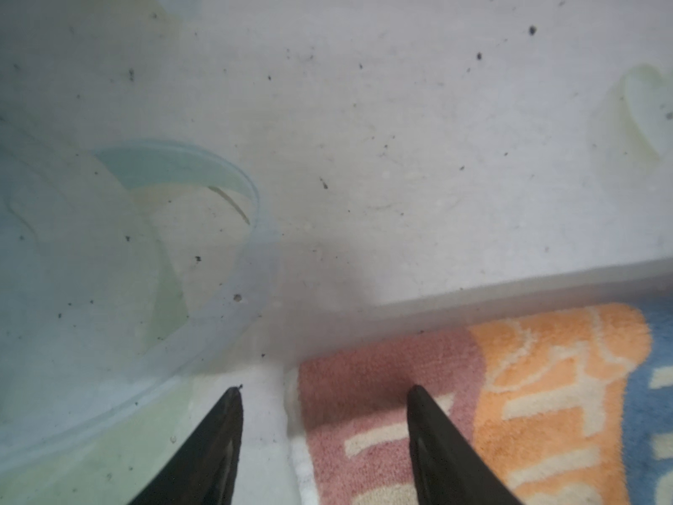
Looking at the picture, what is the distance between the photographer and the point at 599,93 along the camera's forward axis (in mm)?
111

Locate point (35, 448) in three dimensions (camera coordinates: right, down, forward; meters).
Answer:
(-0.113, 0.069, 0.104)

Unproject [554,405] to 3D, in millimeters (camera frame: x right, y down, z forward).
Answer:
(82, 53, 112)

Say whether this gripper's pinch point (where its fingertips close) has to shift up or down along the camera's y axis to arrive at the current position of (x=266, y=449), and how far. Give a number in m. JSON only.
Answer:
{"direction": "down", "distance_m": 0.025}

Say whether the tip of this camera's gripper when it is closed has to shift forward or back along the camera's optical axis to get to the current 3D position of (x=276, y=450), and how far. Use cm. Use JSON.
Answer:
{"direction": "forward", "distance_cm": 1.9}

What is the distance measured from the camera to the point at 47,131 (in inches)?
3.58

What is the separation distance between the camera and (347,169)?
0.104 m

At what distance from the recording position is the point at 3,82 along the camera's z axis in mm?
88

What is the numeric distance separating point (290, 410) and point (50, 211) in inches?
4.25

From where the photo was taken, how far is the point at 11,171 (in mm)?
91

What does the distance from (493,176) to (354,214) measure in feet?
0.183

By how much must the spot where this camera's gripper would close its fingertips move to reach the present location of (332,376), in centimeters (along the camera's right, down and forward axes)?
(0.3, -0.7, 0.7)

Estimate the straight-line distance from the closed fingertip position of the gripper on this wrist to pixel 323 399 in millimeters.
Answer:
7

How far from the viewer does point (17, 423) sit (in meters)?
0.102

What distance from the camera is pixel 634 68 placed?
0.111 meters

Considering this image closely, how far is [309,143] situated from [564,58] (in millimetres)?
101

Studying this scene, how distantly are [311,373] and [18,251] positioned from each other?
110 millimetres

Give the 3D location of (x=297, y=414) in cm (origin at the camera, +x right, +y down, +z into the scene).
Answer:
(-1.4, 5.5, 10.5)

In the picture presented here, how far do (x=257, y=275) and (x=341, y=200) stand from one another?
41 mm

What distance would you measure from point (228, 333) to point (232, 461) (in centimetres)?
3.8

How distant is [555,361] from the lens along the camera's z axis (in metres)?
0.105

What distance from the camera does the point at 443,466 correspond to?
0.071 metres
